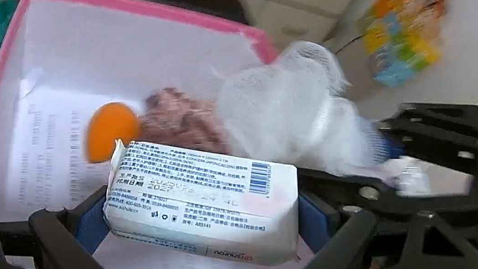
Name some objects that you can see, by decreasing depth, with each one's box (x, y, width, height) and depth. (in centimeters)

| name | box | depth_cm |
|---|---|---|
| brown fluffy object | [139, 88, 91, 66] | 28.5 |
| orange ball | [86, 102, 54, 61] | 26.0 |

